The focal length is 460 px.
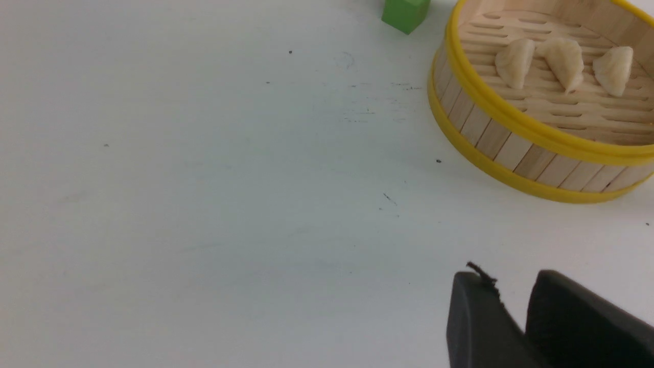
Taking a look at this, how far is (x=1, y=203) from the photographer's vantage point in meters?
0.323

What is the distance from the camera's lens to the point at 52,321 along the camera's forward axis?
28.2 cm

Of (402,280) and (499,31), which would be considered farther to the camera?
(499,31)

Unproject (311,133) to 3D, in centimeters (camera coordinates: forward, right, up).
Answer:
(39.0, -1.6, 4.8)

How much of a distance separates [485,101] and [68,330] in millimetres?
321

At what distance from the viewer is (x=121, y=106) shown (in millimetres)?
383

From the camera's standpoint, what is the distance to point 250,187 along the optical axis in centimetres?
35.2

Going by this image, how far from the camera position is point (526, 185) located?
37.3 centimetres

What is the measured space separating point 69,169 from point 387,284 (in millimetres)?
248

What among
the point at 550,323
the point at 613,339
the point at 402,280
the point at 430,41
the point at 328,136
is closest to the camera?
the point at 613,339

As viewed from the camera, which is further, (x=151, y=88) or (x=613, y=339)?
(x=151, y=88)

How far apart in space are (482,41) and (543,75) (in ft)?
0.211

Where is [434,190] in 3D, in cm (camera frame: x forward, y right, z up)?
(37.0, 8.4, 0.0)

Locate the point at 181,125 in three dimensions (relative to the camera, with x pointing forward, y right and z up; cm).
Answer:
(37.9, -12.2, 5.2)

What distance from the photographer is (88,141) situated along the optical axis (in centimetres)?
36.0

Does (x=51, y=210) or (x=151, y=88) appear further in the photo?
(x=151, y=88)

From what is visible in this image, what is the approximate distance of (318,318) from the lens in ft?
0.988

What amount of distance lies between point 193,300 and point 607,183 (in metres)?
0.318

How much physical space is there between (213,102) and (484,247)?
0.251 metres

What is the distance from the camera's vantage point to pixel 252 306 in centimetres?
30.1

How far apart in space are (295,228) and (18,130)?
229 millimetres

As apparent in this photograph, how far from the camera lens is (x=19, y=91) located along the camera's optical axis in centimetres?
38.1

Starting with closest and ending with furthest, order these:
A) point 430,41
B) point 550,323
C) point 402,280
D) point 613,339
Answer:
point 613,339, point 550,323, point 402,280, point 430,41
